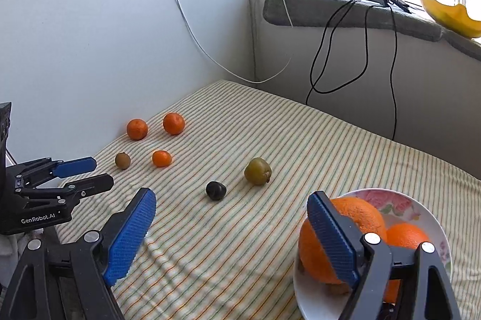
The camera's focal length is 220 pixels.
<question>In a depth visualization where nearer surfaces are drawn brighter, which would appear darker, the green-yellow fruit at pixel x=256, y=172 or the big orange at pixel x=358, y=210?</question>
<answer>the green-yellow fruit</answer>
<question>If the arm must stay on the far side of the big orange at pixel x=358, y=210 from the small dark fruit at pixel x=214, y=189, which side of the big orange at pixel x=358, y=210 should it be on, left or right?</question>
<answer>right</answer>
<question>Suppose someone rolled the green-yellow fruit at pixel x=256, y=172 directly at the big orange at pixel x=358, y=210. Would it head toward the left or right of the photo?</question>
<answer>right</answer>
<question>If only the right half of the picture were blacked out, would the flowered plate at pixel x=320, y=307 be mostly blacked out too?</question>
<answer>yes</answer>
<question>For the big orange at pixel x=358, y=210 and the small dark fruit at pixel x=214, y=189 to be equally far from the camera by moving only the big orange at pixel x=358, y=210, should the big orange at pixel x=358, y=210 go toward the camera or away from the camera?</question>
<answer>away from the camera</answer>
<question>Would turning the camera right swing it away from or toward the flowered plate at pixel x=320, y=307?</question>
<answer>toward</answer>
